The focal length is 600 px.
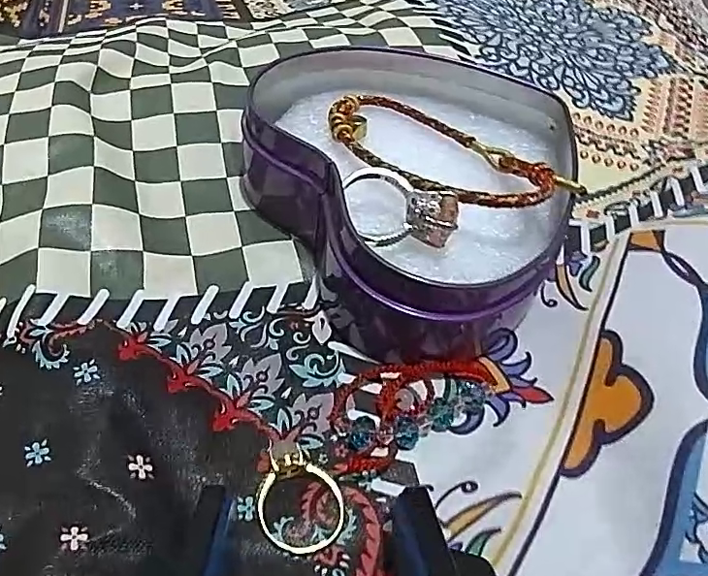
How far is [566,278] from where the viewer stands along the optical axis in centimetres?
17.6

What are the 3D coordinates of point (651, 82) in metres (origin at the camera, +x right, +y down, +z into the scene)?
(0.137, -0.098, 0.241)

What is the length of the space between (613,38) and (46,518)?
1.031 feet

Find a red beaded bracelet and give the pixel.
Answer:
(400, 412)

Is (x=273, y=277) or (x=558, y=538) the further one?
(x=273, y=277)

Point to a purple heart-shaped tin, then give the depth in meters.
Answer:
[414,305], 0.137 meters

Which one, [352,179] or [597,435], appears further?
[352,179]

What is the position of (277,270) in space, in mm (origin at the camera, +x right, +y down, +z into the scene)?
(-22, -5, 169)

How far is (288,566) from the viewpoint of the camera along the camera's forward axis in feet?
0.37

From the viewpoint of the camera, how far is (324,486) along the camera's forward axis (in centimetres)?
12.8

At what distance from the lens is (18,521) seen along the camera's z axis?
0.10 meters

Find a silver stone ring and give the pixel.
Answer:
[414, 208]

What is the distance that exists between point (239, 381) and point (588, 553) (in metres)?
0.09

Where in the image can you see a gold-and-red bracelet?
(472,175)

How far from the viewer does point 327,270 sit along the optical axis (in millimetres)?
156

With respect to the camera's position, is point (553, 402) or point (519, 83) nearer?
point (553, 402)

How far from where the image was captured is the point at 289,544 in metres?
0.12

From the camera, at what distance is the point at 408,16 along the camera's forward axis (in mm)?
256

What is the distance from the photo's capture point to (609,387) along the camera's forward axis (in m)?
0.14

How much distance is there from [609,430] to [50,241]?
153 mm

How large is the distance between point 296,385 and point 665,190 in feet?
0.48

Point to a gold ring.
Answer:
(303,548)
